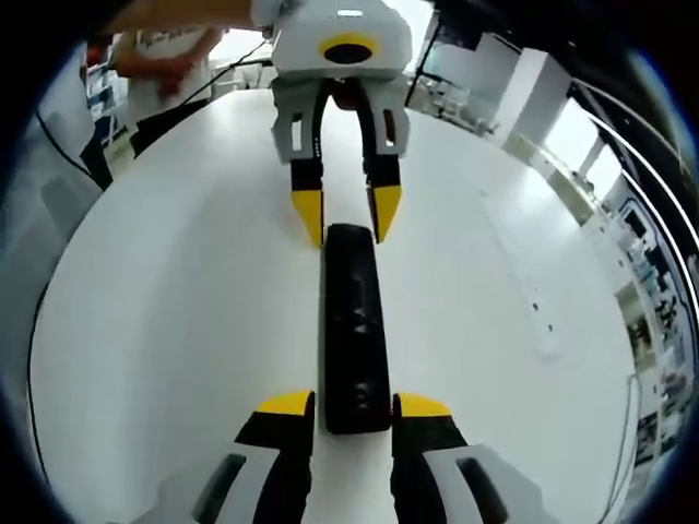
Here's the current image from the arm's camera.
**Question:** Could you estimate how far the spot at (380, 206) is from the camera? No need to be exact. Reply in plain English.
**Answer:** From the viewpoint of this photo, the spot at (380, 206) is 16 cm away.

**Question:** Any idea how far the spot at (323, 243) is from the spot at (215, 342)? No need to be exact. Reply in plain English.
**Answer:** The distance of the spot at (323, 243) from the spot at (215, 342) is about 11 cm.

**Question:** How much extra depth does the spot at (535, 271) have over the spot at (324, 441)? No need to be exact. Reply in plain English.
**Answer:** Taking the spot at (324, 441) as the reference, the spot at (535, 271) is farther away by 13 cm.

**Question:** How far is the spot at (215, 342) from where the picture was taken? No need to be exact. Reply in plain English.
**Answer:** The spot at (215, 342) lies at roughly 13 cm from the camera.

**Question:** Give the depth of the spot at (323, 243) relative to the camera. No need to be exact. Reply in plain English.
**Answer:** Looking through the camera, the spot at (323, 243) is about 19 cm away.

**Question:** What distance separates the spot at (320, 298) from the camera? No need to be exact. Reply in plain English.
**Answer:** Looking through the camera, the spot at (320, 298) is about 16 cm away.

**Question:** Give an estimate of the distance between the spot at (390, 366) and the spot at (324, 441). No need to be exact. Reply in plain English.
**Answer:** The estimated distance from the spot at (324, 441) to the spot at (390, 366) is 6 cm.

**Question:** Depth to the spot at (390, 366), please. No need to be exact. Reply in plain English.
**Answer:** The depth of the spot at (390, 366) is 14 cm.

